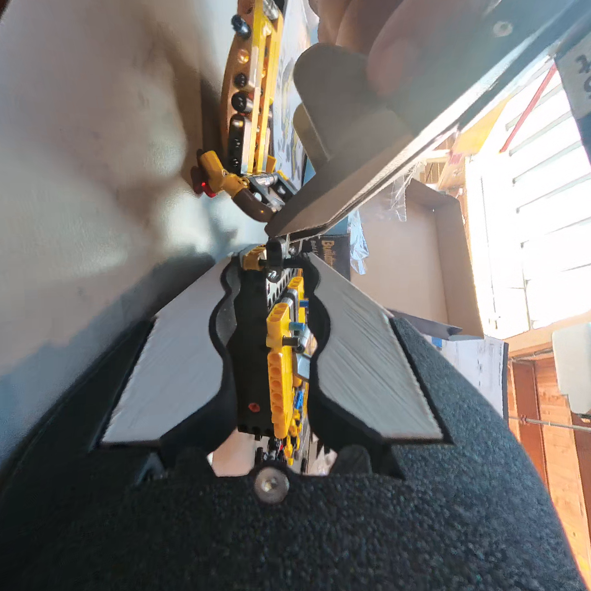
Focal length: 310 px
[request] please estimate depth for the spot at pixel (152, 186)
Give it in mm.
[reply] 98 millimeters.
[request] Estimate depth: the spot at pixel (26, 586). Give it in mm.
[reply] 39 millimeters.
[request] Please tell me the depth of the spot at pixel (24, 36) as seen from the camera. Give it in mm.
[reply] 57 millimeters.
